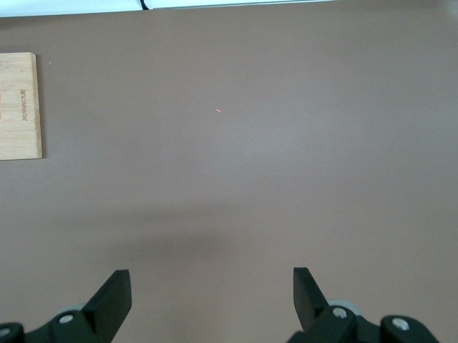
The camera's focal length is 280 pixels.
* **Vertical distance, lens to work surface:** 64 centimeters
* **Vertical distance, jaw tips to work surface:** 48 centimeters
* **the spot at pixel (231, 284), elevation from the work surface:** 0 centimeters
